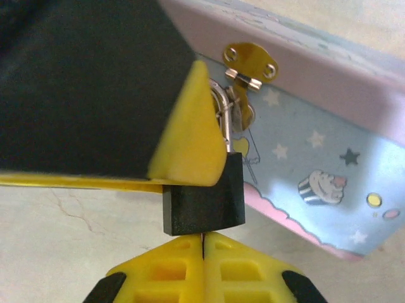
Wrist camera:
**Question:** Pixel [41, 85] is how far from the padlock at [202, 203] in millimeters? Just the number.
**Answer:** 59

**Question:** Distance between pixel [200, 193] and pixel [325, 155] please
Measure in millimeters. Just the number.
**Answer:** 53

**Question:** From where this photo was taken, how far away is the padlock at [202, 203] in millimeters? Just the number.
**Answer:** 86

